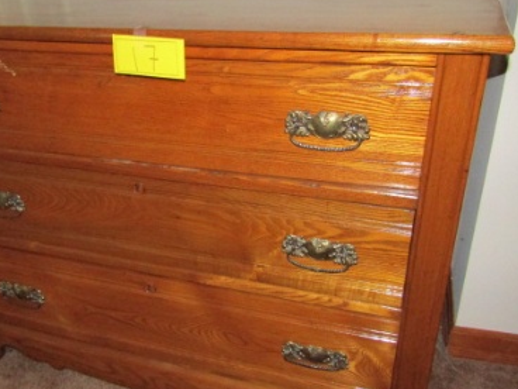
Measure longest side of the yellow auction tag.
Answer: 0.12 m, roughly.
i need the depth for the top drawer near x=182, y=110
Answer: It's 1.19 m away.
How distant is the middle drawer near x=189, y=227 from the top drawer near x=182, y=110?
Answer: 0.23 m or so.
